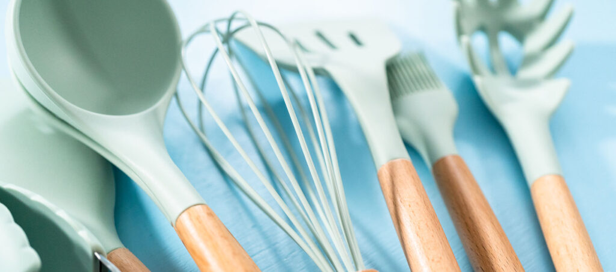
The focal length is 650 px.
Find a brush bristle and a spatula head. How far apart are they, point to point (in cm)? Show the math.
Brush bristle: at (411, 75), depth ≈ 44.5 cm
Spatula head: at (328, 41), depth ≈ 45.4 cm
Difference in the image plane ≈ 6.1 cm
Depth difference = 45.4 - 44.5 = 0.9 cm
Straight-line distance = √(difference in the image plane² + depth difference²) = √(6.1² + 0.9²) = 6.2 cm
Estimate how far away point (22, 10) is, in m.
0.339
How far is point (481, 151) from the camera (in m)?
0.438
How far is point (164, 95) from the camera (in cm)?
37.7
